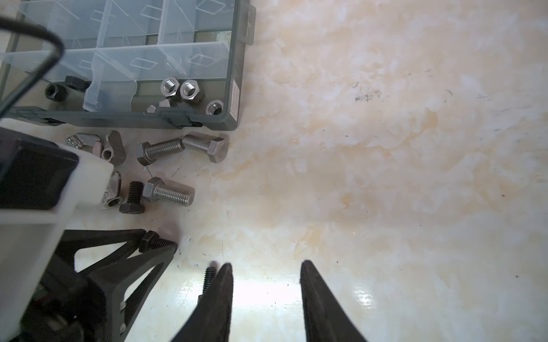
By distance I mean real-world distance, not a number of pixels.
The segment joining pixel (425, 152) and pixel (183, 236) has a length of twenty-seven centimetres.
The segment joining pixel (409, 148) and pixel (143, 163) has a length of twenty-nine centimetres.
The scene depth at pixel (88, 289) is thirteen centimetres.
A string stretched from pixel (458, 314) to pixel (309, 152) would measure nineteen centimetres.
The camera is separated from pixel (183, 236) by twenty-two centimetres.
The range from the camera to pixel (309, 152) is twenty-one centimetres.
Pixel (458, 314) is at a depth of seventeen centimetres.
